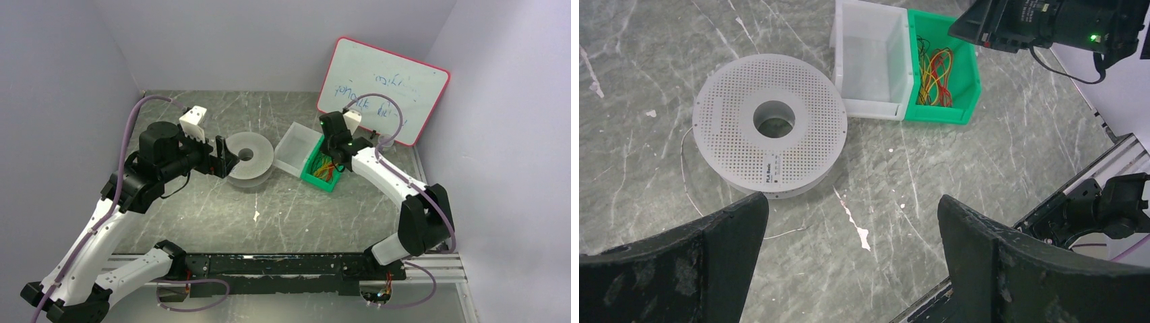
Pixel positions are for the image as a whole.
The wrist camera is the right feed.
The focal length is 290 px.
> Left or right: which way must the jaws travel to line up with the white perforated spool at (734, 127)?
Pretty sure it's left.
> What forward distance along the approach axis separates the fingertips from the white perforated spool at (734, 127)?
19 centimetres along the approach axis.
